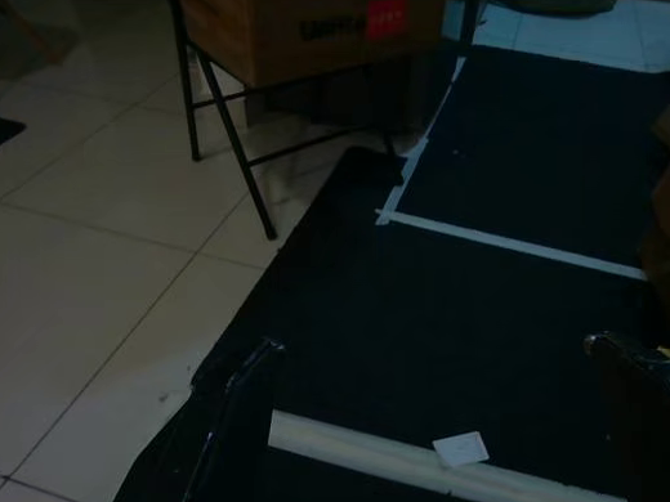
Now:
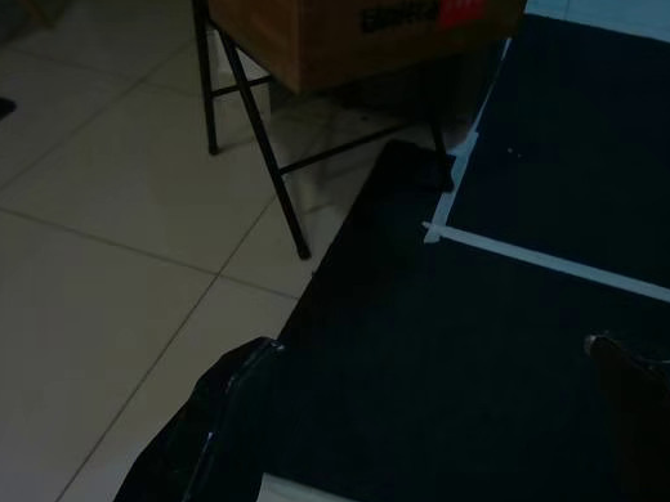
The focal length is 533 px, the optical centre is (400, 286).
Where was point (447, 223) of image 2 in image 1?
[397, 209]
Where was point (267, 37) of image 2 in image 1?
[230, 45]
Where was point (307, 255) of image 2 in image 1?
[274, 236]
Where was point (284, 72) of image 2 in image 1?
[243, 72]
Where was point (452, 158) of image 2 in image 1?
[404, 160]
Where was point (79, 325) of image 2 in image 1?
[77, 293]
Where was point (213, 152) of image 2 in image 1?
[195, 158]
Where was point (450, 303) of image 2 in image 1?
[395, 270]
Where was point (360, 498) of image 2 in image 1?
[310, 416]
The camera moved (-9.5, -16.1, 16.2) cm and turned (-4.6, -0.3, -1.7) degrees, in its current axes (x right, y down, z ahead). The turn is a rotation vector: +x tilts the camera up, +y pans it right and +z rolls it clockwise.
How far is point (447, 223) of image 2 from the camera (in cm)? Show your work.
Same point in image 1: (397, 209)
Lens distortion: small
Corrected for the turn = (397, 209) rotated by (4.6, 0.3, 1.7) degrees = (403, 165)
Shift in y = 165 − 223 = -58 px
Pixels from centre = 165 − 286 = -121 px
Depth = (focal length × move down − pixels from centre × move ahead) ÷ shift = (533 × (-16.1) − (-121) × 16.2) ÷ (-58) = (-8581.3 − (-1960.2)) ÷ (-58) = -6621.1 ÷ (-58) = 114.2 cm
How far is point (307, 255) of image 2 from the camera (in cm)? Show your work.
Same point in image 1: (274, 236)
Lens distortion: small
Corrected for the turn = (274, 236) rotated by (4.6, 0.3, 1.7) degrees = (278, 189)
Shift in y = 189 − 255 = -66 px
Pixels from centre = 189 − 286 = -97 px
Depth = (focal length × move down − pixels from centre × move ahead) ÷ shift = (533 × (-16.1) − (-97) × 16.2) ÷ (-66) = (-8581.3 − (-1571.4)) ÷ (-66) = -7009.9 ÷ (-66) = 106.2 cm
